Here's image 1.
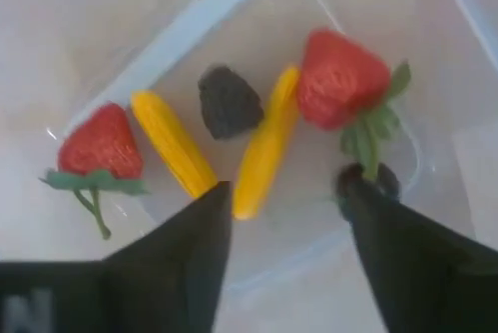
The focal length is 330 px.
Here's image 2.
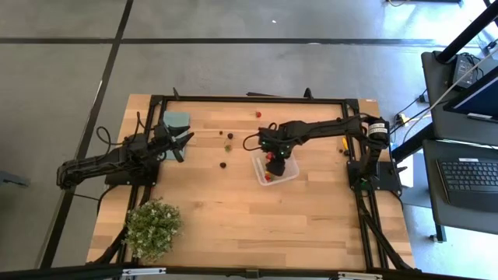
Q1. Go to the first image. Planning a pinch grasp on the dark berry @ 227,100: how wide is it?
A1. Close to 22 millimetres.

